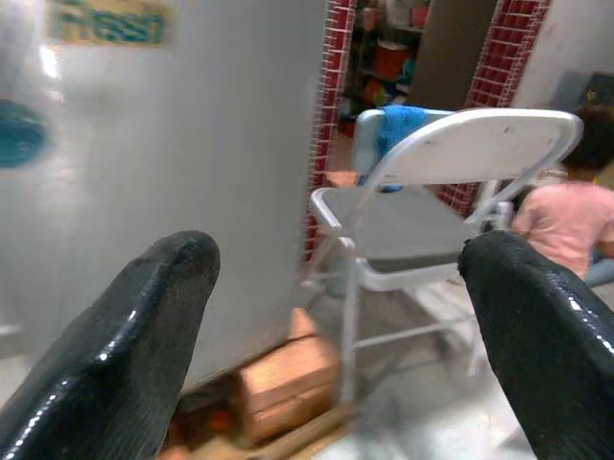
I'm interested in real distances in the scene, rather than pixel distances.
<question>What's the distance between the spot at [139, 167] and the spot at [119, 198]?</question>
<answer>46 mm</answer>
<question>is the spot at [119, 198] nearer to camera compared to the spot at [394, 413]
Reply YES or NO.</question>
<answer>YES</answer>
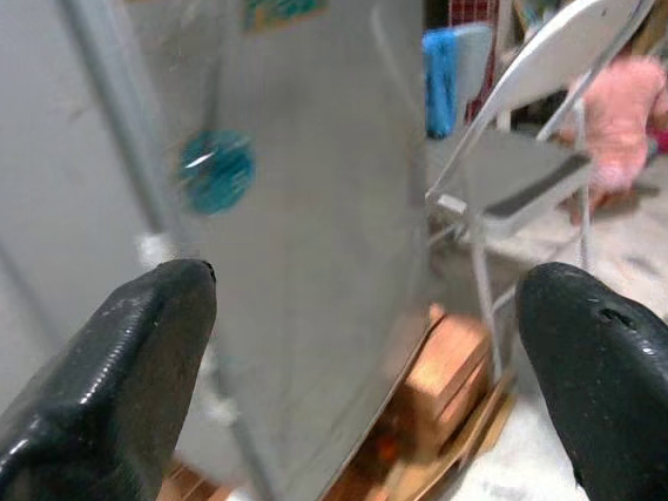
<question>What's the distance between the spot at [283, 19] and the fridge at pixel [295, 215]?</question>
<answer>178 mm</answer>
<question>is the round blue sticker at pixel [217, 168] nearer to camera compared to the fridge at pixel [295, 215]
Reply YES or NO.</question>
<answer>YES</answer>
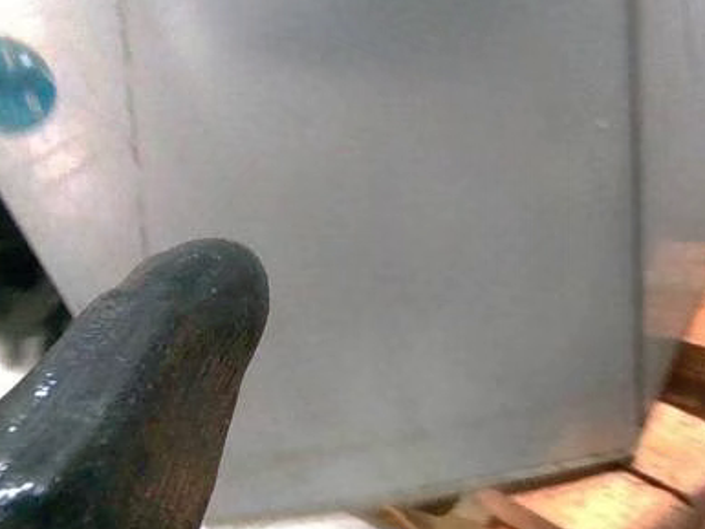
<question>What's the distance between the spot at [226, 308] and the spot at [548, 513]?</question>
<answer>695 mm</answer>
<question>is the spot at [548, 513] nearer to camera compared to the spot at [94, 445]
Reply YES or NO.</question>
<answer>NO</answer>
